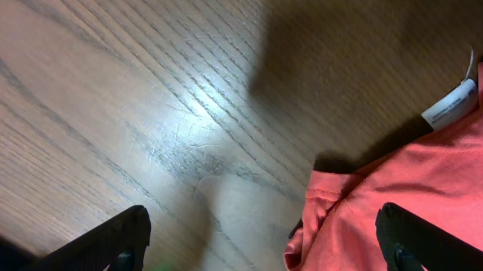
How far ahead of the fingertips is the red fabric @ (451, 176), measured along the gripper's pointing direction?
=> 5.2 centimetres
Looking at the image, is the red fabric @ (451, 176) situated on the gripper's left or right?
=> right
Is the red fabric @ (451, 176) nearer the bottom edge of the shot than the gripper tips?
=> no
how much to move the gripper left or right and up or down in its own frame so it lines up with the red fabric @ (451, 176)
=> right 10.9 centimetres; down 2.1 centimetres
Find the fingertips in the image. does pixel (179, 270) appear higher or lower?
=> lower
